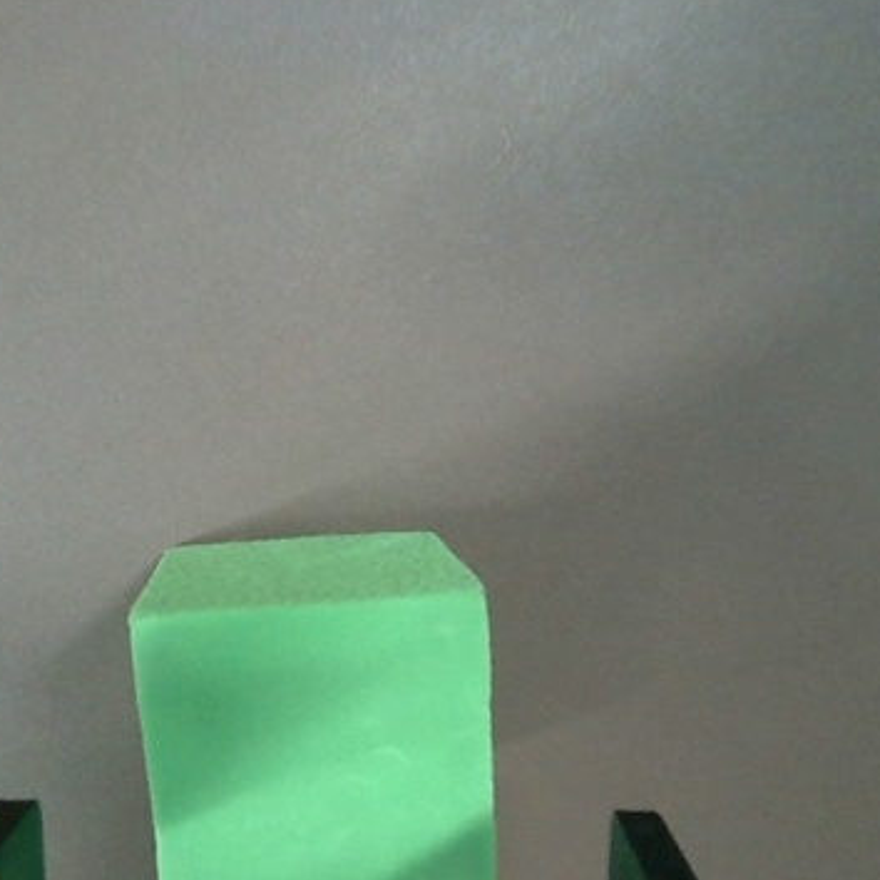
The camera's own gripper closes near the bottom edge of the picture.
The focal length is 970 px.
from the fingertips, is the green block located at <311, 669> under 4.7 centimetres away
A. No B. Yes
B
